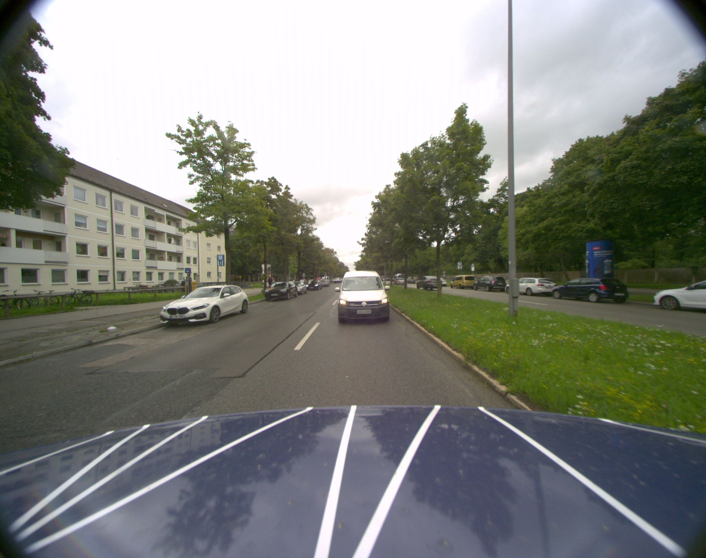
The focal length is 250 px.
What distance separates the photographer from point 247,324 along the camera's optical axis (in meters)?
9.69

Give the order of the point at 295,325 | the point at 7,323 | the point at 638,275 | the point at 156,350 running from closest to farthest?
the point at 156,350
the point at 295,325
the point at 7,323
the point at 638,275

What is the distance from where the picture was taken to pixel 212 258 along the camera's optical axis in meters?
51.9

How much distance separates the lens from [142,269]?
3417 cm

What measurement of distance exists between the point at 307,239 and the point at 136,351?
28179mm

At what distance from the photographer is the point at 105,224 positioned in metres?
29.3

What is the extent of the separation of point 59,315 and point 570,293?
27.8 m

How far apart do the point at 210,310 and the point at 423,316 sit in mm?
7760

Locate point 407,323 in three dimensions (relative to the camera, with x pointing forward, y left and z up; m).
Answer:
(8.24, -1.77, -1.39)

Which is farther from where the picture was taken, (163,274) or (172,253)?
(172,253)

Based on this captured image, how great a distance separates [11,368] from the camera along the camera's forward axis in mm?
5249

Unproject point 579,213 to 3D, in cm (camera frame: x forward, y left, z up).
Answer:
(2152, -1955, 591)

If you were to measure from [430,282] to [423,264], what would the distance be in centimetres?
5155

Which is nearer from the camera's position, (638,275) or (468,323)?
(468,323)

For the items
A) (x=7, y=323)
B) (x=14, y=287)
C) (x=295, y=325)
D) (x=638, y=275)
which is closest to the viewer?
(x=295, y=325)

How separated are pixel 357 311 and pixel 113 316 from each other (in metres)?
11.8

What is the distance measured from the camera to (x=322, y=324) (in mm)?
8903

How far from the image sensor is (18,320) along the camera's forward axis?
10.1 m

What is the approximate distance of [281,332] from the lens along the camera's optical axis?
782 cm

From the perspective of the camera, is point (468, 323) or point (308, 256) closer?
point (468, 323)

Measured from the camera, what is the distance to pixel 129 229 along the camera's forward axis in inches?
1270

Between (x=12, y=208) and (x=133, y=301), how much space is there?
23.2 ft

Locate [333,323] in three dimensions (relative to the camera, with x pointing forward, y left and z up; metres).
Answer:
(9.10, 0.76, -1.52)
